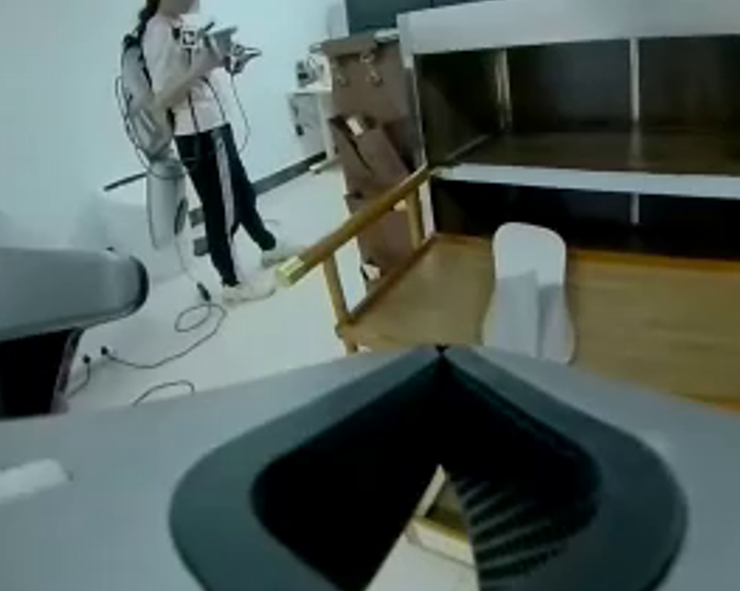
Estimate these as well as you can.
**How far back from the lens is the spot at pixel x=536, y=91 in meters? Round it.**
1.0 meters

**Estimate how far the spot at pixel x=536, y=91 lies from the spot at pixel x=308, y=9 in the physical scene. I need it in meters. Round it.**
3.1 meters

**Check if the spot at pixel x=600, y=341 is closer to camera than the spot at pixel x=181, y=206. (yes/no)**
yes

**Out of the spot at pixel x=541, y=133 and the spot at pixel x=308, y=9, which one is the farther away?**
the spot at pixel x=308, y=9

